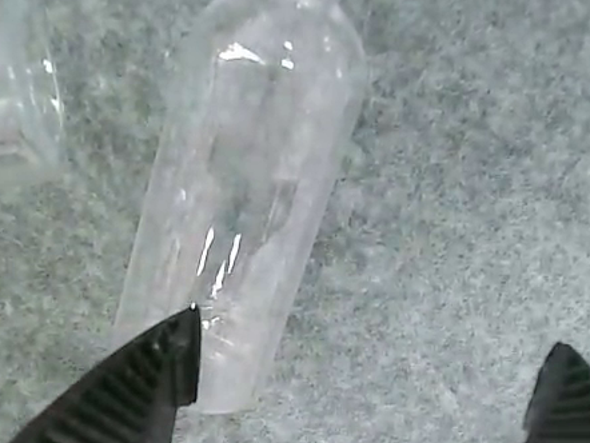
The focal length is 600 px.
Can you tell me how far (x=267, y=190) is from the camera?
0.169 meters

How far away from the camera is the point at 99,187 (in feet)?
0.523

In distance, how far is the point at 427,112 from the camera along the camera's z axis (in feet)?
0.566

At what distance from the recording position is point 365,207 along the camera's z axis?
0.581 ft

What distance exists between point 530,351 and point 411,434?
0.158 ft

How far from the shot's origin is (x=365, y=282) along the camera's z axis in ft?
0.605

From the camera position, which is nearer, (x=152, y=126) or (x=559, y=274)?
(x=152, y=126)

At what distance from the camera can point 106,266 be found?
6.54 inches

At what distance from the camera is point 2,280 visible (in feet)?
0.528

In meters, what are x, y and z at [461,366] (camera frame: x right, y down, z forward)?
(0.055, 0.048, 0.201)

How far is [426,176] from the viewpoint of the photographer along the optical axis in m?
0.178

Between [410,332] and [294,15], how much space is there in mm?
103

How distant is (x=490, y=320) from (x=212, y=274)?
0.302ft

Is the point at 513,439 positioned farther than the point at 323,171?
Yes

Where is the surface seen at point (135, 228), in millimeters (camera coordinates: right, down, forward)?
(-44, 2, 165)

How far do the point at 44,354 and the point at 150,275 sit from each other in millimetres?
38

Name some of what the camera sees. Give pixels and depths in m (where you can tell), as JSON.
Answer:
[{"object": "clear bottle", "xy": [250, 180]}, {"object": "grey worktop", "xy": [517, 114], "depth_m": 0.178}]
